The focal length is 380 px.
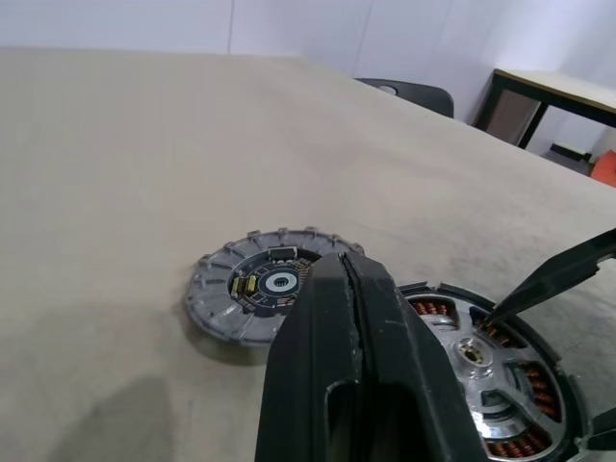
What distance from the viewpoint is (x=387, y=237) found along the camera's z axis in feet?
0.86

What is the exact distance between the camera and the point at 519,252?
11.36 inches

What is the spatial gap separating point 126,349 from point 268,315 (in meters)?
0.06

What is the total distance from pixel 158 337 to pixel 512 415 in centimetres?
14.6

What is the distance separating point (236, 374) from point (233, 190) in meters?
0.15

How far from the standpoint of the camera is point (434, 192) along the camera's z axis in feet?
1.14

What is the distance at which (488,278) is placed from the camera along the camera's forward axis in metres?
0.25

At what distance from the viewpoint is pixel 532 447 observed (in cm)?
13.9

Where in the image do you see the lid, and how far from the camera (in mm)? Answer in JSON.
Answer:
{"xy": [269, 294], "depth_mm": 175}

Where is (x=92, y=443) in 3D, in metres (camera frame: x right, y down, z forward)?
(-0.067, 0.067, 0.119)

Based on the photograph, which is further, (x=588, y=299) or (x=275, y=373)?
(x=588, y=299)

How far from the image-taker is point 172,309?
0.561 ft

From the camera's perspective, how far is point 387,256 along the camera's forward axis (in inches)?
9.54

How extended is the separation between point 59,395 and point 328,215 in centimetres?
18.5

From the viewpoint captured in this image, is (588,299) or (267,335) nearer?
(267,335)

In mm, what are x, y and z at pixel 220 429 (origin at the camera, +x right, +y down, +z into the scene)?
(-30, 69, 132)

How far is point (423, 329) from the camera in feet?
0.22

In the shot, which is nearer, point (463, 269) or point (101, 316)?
point (101, 316)
